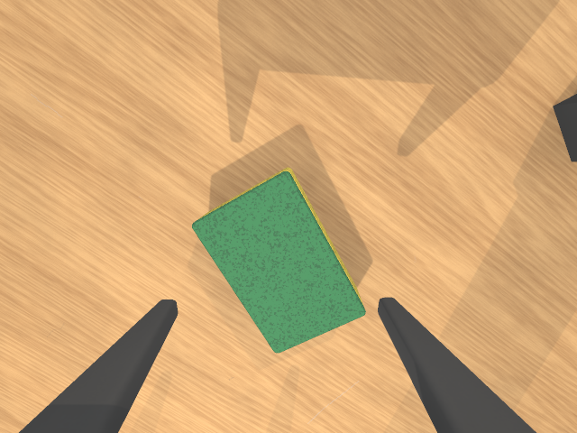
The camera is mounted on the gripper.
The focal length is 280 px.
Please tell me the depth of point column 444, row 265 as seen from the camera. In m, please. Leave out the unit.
0.207
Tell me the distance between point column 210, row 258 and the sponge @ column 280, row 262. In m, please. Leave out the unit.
0.067
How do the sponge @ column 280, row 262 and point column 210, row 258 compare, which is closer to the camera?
sponge @ column 280, row 262
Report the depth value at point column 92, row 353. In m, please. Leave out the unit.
0.242
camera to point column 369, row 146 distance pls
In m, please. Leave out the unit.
0.188
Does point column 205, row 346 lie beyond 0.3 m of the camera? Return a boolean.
false
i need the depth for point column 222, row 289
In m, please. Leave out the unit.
0.220
